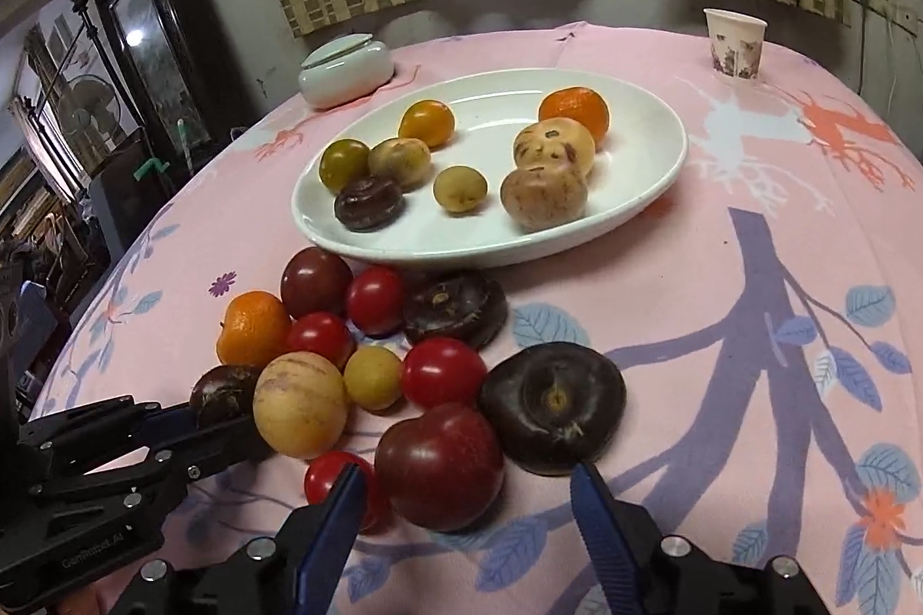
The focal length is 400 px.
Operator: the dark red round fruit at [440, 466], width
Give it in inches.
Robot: 1.6
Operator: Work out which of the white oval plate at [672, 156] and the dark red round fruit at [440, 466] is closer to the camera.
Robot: dark red round fruit
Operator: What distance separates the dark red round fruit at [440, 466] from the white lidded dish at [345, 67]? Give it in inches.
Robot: 21.1
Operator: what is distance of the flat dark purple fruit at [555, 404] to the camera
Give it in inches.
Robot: 5.0
